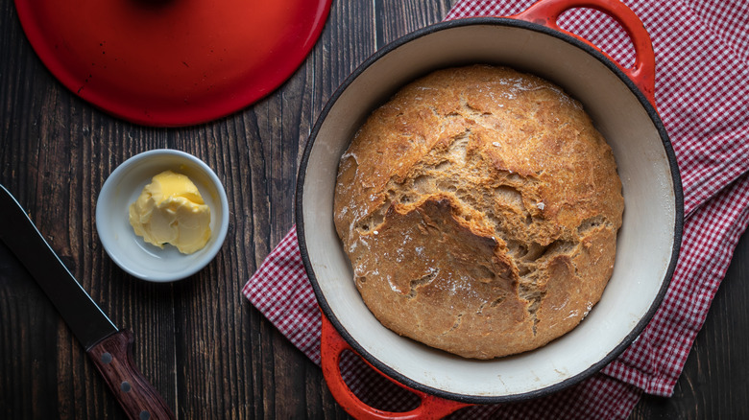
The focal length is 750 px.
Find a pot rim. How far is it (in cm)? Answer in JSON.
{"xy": [675, 192], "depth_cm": 44.2}
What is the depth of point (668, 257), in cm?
45.2
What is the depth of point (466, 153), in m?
0.444
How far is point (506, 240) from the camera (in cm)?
44.1
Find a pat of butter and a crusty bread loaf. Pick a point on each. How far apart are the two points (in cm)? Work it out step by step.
Pat of butter: at (172, 213), depth: about 50.8 cm
Crusty bread loaf: at (478, 212), depth: about 44.0 cm
Difference across the image: about 19.7 cm
Depth difference = 50.8 - 44.0 = 6.8 cm
Total distance = sqrt(difference across the image^2 + depth difference^2) = sqrt(19.7^2 + 6.8^2) = 20.8 cm
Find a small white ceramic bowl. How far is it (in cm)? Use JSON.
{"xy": [135, 245], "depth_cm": 53.9}
